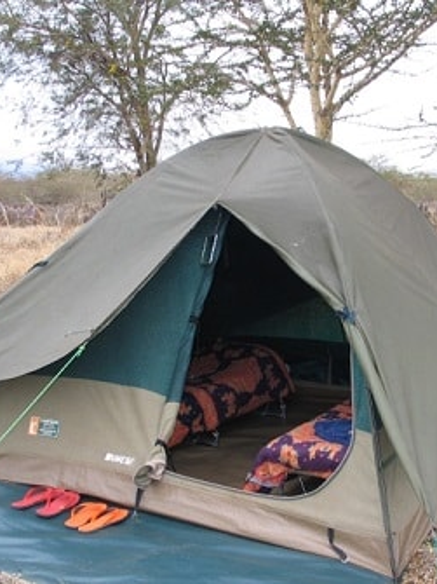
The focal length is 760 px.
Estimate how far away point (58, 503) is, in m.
3.150
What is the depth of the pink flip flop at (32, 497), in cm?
319.9
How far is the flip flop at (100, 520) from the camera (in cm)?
302.9
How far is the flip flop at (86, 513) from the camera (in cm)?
307.2
